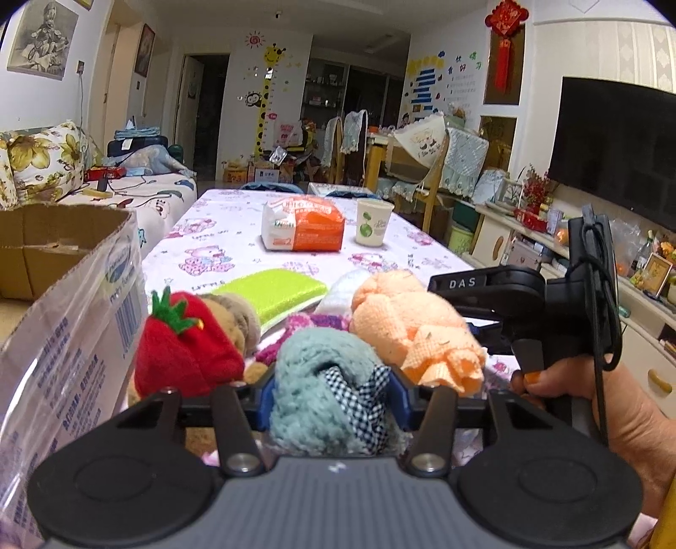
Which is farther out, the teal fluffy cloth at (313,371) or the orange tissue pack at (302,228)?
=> the orange tissue pack
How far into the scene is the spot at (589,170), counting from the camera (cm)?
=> roughly 96.8 cm
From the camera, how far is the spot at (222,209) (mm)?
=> roughly 580 mm
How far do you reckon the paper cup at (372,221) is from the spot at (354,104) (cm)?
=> roughly 379.4 cm
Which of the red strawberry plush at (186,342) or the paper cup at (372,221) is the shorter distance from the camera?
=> the red strawberry plush
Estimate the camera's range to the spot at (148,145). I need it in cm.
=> roughly 128.7 cm
